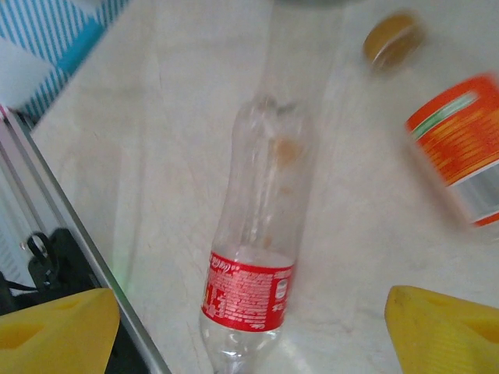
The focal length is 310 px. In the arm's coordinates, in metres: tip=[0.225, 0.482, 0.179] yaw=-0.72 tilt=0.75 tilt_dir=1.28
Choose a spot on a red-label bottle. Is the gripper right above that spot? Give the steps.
Red-label bottle: pixel (251, 265)
Going straight down, the gripper lands at: (323, 271)
Offset right in the image ~ -0.039 m
Offset up in the image ~ 0.007 m
Image right, in the arm's axes = (cos(yaw), sin(yaw)) = (cos(-0.72), sin(-0.72)) = (0.752, -0.659)
Image up, in the arm's axes = (-sin(yaw), cos(yaw)) = (0.659, 0.752)
Move = offset right * image right + offset up * image up = -0.039 * (0.752, -0.659) + 0.007 * (0.659, 0.752) = (-0.025, 0.031) m
Goal = tip + move = (0.225, 0.482) + (-0.025, 0.031) = (0.200, 0.513) m
Length of the move = sqrt((-0.025)**2 + 0.031**2) = 0.040 m
Lined up (within 0.02 m)? 0.040 >= 0.02, so no
